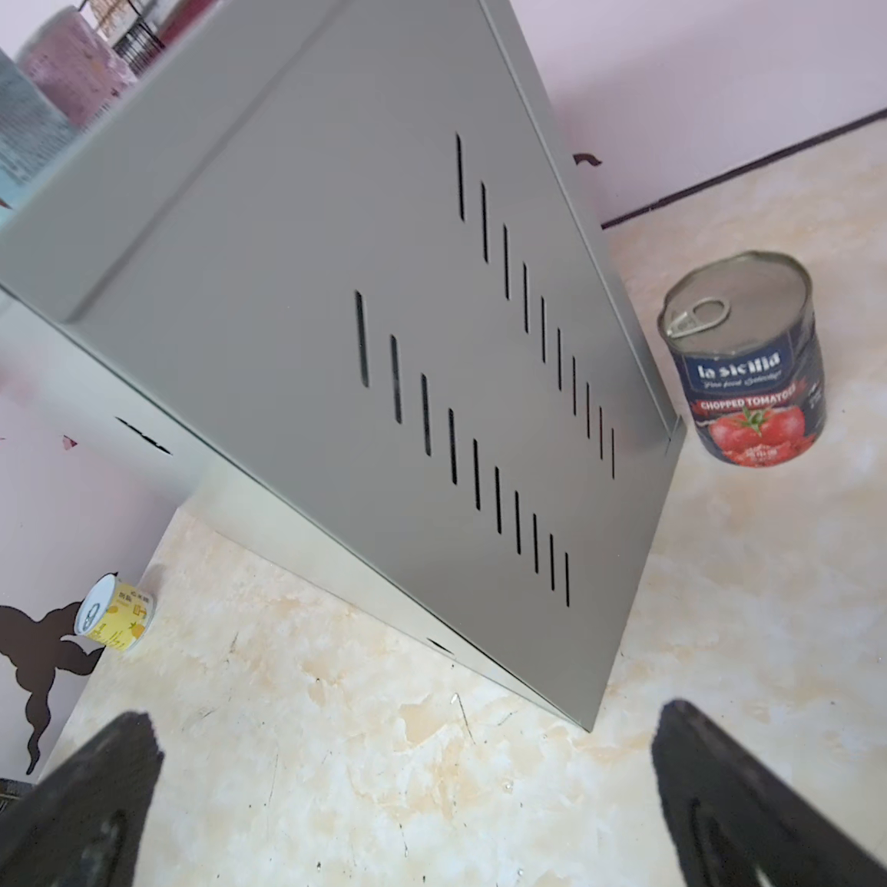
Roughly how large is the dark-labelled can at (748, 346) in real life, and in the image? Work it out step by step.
Real span ≈ 12.3 cm
Edge pixels: (720, 260), (786, 460)
Span in the image = √((786 − 720)² + (460 − 260)²) = 211 px
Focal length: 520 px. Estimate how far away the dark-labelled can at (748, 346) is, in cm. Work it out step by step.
Depth = focal length × real span ÷ span in the image = 520 × 12.3 ÷ 211 = 30.3 cm
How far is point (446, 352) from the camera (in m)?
0.200
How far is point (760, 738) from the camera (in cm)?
26.3
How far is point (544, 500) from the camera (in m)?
0.257
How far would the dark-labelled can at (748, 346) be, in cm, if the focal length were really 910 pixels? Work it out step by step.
Depth = focal length × real span ÷ span in the image = 910 × 12.3 ÷ 211 = 53.0 cm
